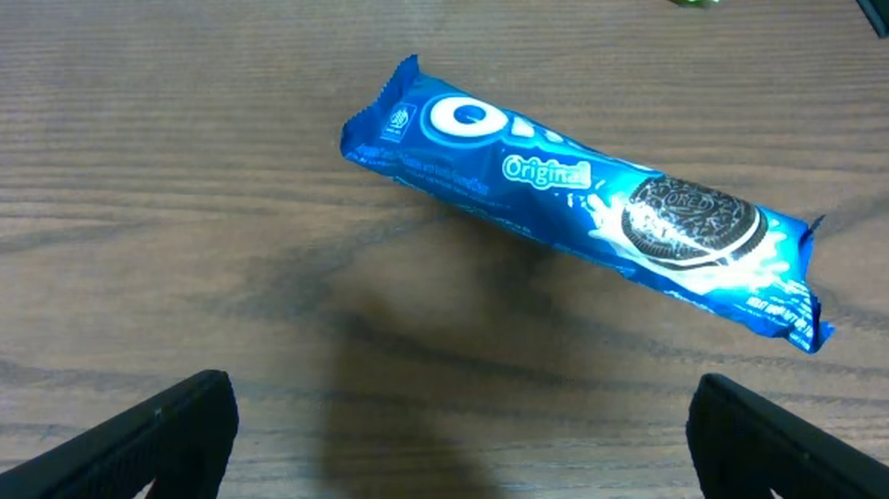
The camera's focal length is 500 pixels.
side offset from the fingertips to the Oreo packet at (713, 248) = Right 9 centimeters.
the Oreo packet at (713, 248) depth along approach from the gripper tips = 8 centimeters.
